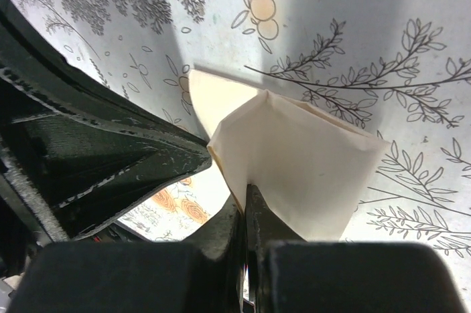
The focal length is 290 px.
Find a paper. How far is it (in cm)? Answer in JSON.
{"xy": [283, 148], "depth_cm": 12.2}
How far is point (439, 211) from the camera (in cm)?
11.0
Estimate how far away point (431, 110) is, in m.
0.090
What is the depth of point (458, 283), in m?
0.125
